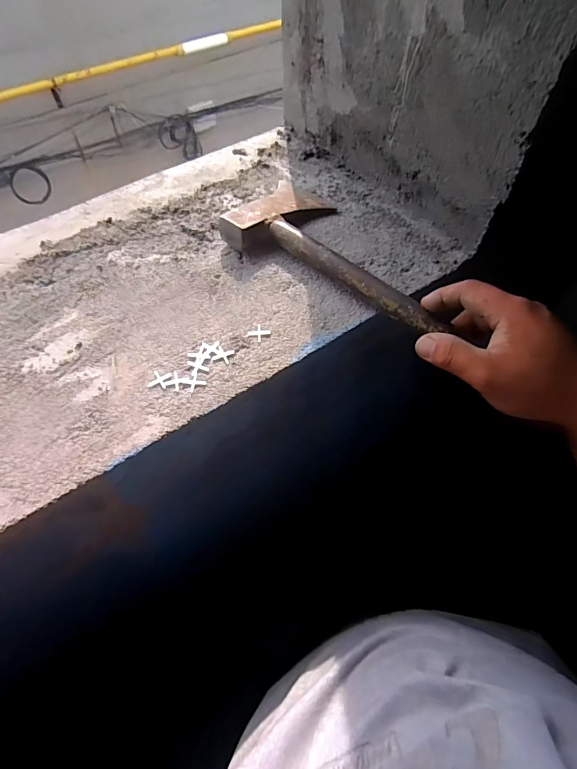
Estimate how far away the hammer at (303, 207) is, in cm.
46.6
